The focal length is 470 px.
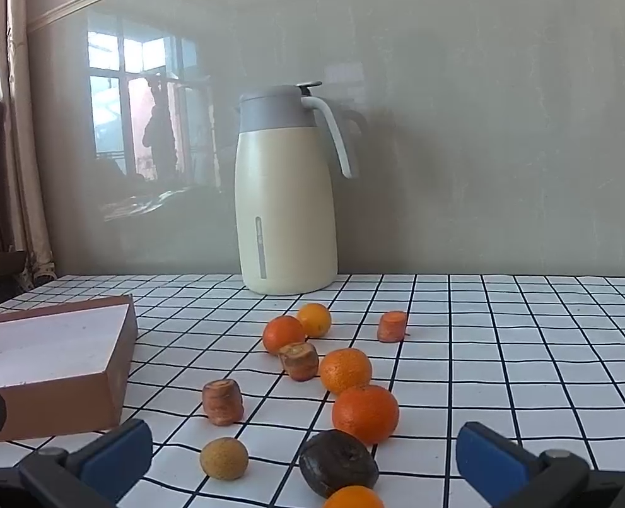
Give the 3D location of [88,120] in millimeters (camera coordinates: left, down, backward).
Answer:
(425, -268, -809)

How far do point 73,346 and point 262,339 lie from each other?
0.217 metres

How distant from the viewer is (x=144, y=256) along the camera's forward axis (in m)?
0.828

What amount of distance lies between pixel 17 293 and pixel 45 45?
52.4 centimetres

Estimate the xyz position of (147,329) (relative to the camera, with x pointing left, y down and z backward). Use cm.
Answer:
(19.5, 8.5, -52.6)

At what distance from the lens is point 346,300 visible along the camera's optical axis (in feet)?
1.900

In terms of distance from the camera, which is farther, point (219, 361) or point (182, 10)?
point (182, 10)

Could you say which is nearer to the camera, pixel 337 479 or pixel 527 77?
pixel 337 479

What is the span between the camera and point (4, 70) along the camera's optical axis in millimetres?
776

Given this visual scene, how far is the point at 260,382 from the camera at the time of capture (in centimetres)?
38.3

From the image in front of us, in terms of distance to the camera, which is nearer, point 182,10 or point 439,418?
point 439,418

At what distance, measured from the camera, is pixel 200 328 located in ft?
1.705

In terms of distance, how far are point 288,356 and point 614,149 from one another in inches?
22.30

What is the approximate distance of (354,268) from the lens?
725mm

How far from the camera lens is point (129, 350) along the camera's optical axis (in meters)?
0.439

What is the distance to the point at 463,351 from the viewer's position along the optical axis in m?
0.410

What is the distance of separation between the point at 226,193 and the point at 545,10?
58.4cm

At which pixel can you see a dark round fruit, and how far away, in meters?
[338,463], 0.227 meters
